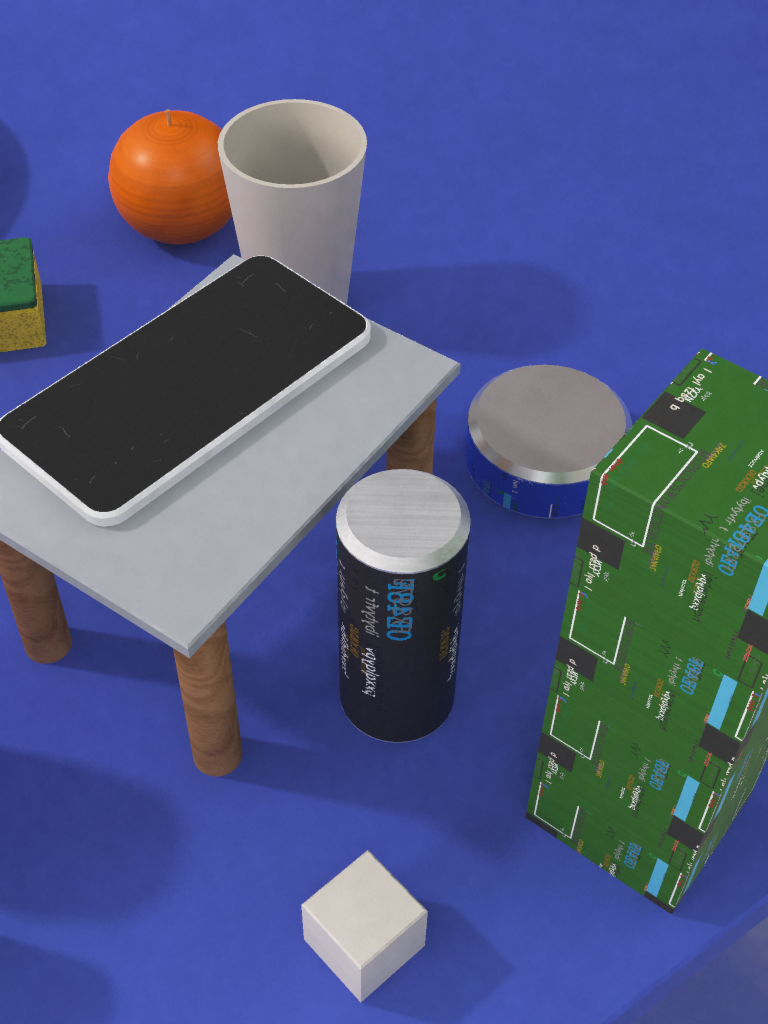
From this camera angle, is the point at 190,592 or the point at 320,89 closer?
the point at 190,592

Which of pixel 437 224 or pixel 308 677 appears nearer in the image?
pixel 308 677

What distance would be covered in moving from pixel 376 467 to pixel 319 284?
0.365ft

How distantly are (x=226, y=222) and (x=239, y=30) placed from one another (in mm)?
242

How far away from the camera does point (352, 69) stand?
0.980 metres

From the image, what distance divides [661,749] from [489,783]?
129 mm

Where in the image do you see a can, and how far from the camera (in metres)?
(541, 438), 0.706 metres

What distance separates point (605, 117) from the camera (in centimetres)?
94.7

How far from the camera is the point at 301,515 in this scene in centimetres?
56.3

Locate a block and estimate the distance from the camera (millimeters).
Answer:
(364, 925), 538 millimeters

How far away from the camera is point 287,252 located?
74.5 cm

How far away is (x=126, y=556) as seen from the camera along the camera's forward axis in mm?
548

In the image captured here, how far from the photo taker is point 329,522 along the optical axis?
71.4cm

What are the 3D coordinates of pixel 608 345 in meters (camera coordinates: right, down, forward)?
(0.129, -0.096, 0.801)

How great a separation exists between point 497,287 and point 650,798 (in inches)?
15.32

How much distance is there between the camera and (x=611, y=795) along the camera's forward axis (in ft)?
1.800

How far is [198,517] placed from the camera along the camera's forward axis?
0.561 metres

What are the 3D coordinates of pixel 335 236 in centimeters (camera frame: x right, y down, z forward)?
(-2.6, -14.8, 74.6)

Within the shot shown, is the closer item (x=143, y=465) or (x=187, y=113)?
(x=143, y=465)
